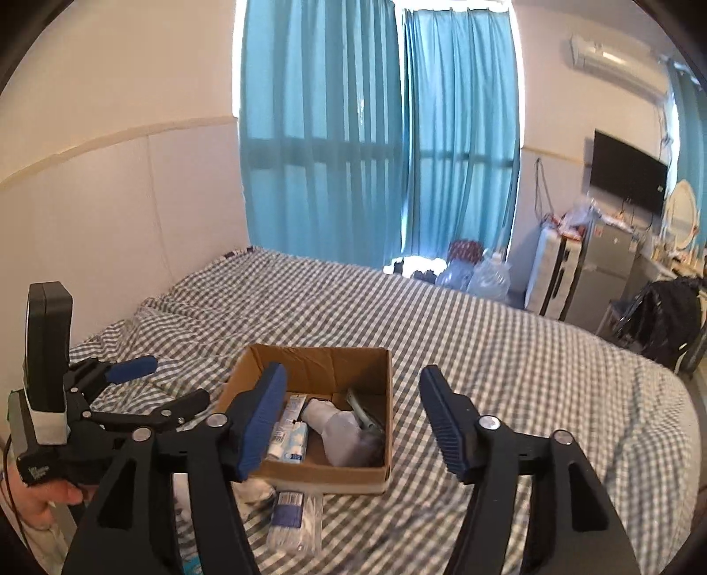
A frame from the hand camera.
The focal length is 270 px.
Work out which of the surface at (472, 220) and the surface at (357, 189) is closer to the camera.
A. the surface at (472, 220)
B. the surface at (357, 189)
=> B. the surface at (357, 189)
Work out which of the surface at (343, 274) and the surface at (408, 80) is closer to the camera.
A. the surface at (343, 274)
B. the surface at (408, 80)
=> A. the surface at (343, 274)
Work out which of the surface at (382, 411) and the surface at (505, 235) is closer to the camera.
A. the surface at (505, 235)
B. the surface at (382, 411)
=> B. the surface at (382, 411)
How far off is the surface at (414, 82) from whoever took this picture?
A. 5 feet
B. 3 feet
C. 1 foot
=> A. 5 feet
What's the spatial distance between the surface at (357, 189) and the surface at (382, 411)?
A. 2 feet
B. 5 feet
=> B. 5 feet
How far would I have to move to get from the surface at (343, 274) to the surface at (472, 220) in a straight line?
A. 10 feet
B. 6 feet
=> B. 6 feet
